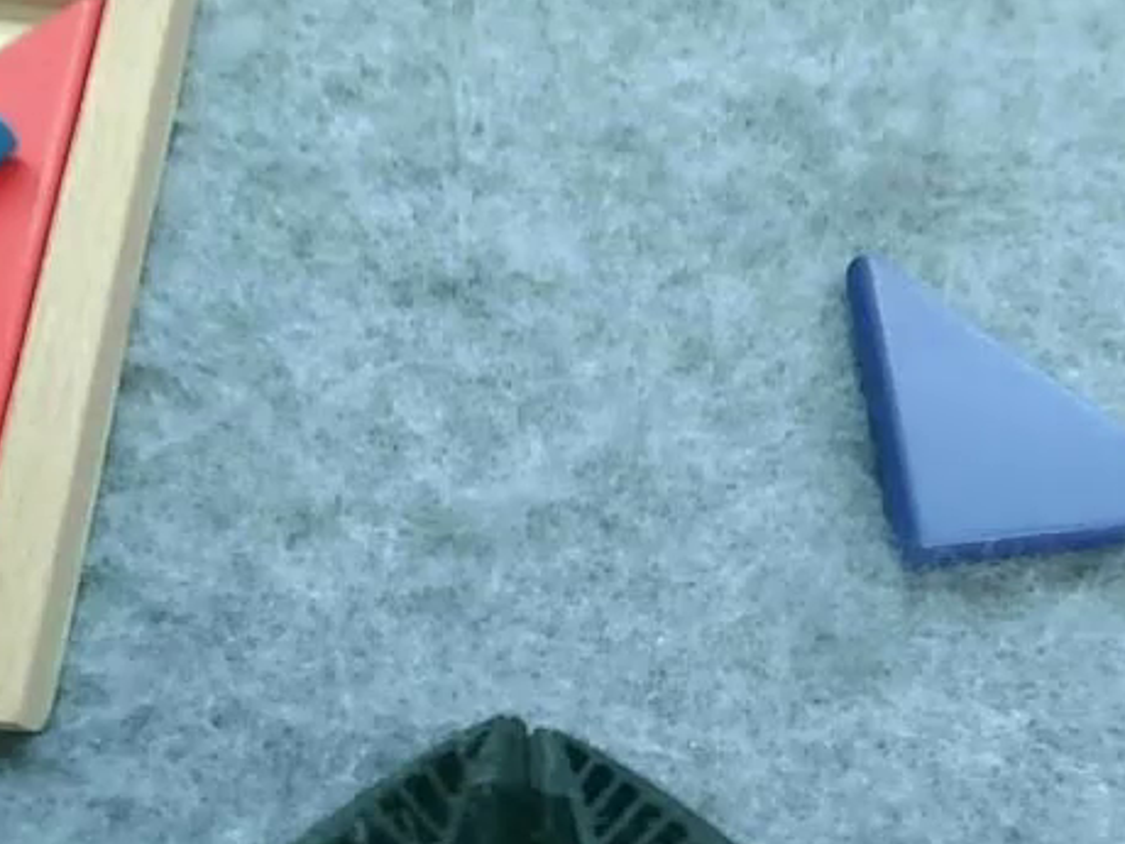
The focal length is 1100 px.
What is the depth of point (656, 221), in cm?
17.0
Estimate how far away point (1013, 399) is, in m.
0.157
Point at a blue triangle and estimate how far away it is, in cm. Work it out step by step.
Position in the image: (1001, 463)
Endpoints: (925, 564), (1053, 380)
Span in pixels = √((1053 − 925)² + (564 − 380)²) = 224 px
Real span ≈ 3.3 cm
Distance = focal length × real span / span in pixels = 1100 × 3.3 / 224 = 16.2 cm
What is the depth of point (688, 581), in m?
0.155
